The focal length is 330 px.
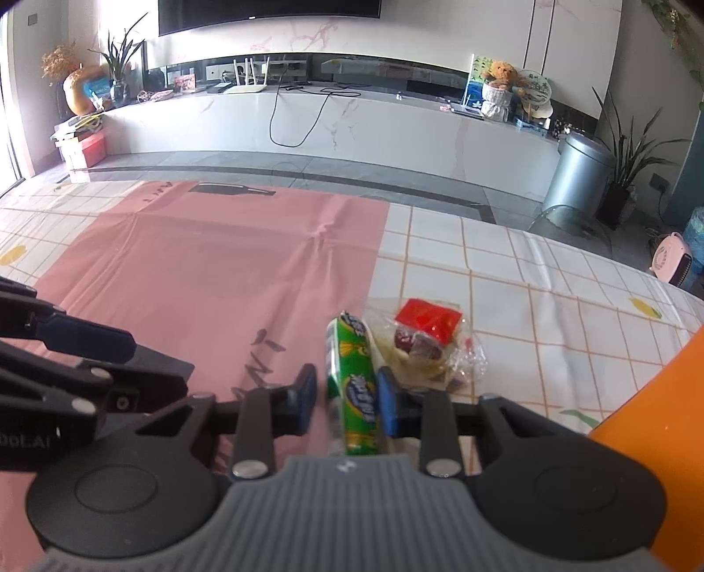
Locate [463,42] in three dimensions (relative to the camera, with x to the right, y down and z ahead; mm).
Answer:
(531, -1161, 1111)

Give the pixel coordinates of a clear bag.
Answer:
[434, 339]

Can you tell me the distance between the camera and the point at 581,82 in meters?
1.05

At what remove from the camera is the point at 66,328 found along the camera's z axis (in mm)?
112

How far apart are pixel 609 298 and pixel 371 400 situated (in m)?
0.26

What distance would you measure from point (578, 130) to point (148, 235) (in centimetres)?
178.9

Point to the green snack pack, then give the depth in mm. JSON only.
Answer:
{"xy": [354, 387], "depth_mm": 130}

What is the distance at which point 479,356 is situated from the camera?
0.18 meters

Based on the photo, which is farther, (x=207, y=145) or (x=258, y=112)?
(x=207, y=145)

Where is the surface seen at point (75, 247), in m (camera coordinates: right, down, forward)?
(-0.264, -0.046, 0.235)

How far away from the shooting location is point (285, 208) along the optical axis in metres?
0.29

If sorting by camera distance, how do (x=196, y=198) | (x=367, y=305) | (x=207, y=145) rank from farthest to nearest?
(x=207, y=145) → (x=196, y=198) → (x=367, y=305)

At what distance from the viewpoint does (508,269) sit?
247 mm

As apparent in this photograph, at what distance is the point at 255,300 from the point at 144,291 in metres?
0.09

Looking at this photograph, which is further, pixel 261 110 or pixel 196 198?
pixel 261 110

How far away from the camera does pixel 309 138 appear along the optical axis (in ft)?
4.45

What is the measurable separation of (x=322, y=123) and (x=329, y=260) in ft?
4.24

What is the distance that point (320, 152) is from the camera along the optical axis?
55.02 inches

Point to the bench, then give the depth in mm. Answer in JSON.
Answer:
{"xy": [550, 282], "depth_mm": 240}

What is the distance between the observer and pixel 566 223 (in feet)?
3.83
